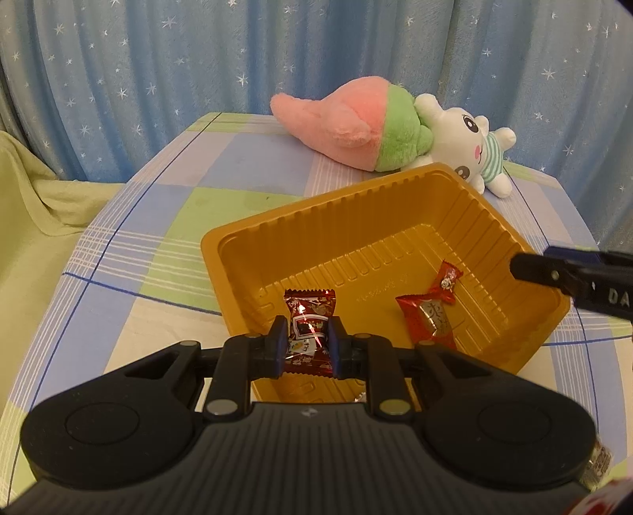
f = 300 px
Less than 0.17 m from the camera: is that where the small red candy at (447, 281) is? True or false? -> false
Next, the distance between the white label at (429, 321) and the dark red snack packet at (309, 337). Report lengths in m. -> 0.122 m
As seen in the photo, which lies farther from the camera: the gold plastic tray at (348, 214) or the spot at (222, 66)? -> the spot at (222, 66)
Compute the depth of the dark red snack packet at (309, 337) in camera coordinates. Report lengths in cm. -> 14.7 cm
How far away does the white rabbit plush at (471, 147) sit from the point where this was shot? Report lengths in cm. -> 34.1 cm
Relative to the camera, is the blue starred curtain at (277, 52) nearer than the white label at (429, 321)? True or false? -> false
